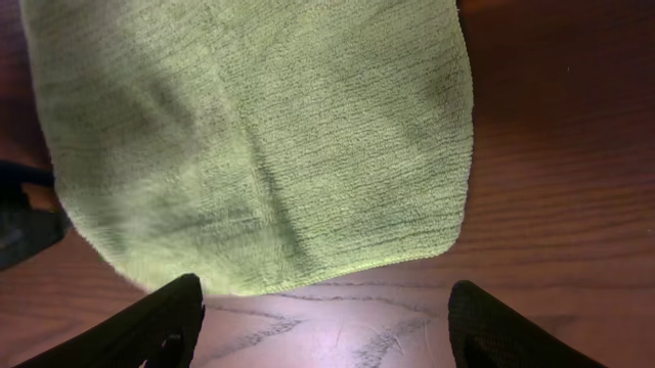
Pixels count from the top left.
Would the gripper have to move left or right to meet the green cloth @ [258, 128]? Left
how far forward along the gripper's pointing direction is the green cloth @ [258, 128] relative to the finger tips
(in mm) ~144 mm
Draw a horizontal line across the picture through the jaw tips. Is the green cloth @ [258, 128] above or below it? Above
